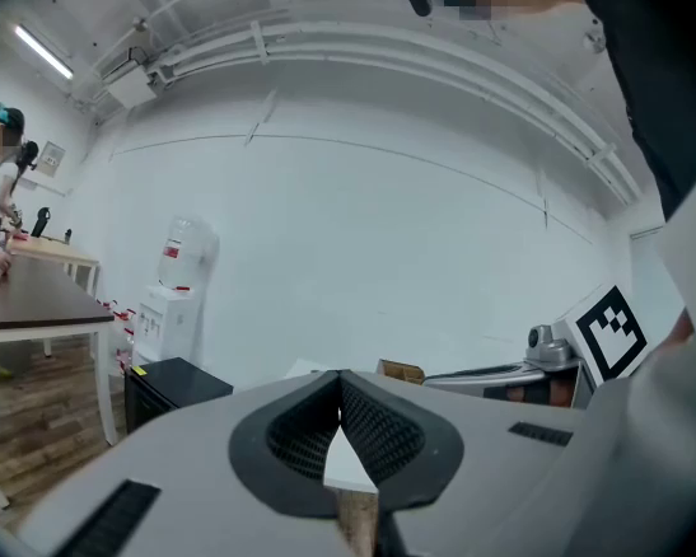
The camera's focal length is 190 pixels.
Looking at this photo, what's the depth of the point at (288, 140)? -> 1.198 meters
depth of the point at (387, 151) -> 1.191 meters
How much distance separates the camera from the point at (255, 168)? -> 1.176 meters
Depth of the point at (443, 185) from the viewer? -> 1.171 meters
Estimate how far from the lens the point at (205, 266) is. -> 1.101 meters
distance camera the point at (353, 350) -> 1.078 meters
At what distance from the camera does the point at (412, 237) appear? -> 1.137 meters
